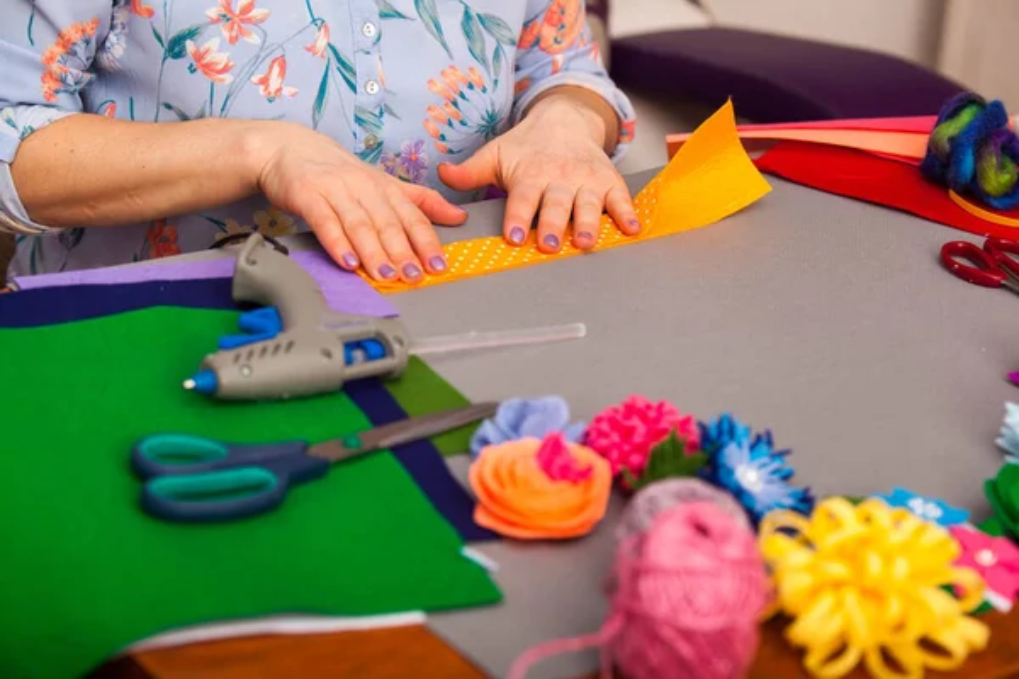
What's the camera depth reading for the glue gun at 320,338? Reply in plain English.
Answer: The depth is 40.0 inches.
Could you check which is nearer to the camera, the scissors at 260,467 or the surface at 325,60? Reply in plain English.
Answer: The scissors at 260,467 is closer to the camera.
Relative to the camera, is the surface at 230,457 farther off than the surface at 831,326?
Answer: Nope.
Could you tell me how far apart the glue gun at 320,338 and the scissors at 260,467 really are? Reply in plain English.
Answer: Around 5.1 inches, point to point.
